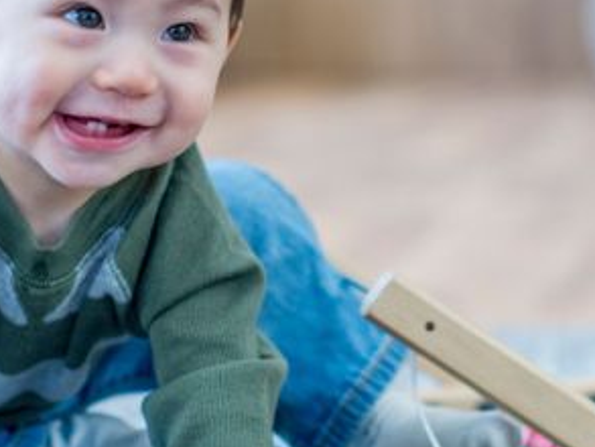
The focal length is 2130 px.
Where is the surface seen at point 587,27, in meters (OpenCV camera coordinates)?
(0.52, -0.35, 3.76)

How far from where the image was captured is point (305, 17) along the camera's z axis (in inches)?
151

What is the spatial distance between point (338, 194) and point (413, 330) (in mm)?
1418

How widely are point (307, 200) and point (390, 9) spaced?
4.99 ft

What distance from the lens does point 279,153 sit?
2727 millimetres

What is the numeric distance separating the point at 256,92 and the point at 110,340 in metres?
2.51

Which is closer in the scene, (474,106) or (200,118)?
(200,118)

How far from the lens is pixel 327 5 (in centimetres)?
382

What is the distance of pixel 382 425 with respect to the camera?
1085mm

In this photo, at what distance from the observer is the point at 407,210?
2.28 m

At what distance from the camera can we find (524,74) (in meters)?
3.78

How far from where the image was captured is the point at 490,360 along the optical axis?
995 millimetres

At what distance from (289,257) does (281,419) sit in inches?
3.3

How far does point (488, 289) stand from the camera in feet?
6.03

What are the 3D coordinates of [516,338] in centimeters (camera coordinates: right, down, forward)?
(17, 9, 162)

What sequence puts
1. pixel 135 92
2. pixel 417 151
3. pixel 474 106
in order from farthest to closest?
1. pixel 474 106
2. pixel 417 151
3. pixel 135 92

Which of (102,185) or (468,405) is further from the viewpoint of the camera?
(468,405)

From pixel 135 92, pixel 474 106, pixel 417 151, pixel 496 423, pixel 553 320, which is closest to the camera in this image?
pixel 135 92

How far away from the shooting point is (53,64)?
882 millimetres

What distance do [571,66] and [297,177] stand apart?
1.38 meters

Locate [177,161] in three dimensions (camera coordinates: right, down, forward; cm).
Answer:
(-5, -3, 98)

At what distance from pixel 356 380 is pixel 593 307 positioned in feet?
2.34

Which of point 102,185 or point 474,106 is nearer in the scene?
point 102,185
